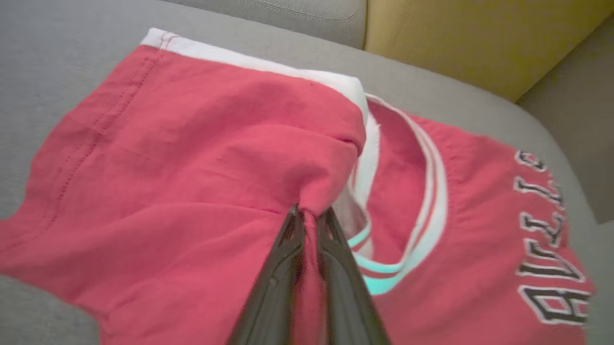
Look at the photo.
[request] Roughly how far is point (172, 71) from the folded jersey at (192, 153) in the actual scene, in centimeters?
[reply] 5.4
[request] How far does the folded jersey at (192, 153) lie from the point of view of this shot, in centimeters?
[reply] 12.1
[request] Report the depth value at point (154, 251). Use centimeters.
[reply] 10.4
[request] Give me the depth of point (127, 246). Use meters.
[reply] 0.104
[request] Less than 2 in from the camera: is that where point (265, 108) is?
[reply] nope
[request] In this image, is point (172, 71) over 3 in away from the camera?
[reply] yep
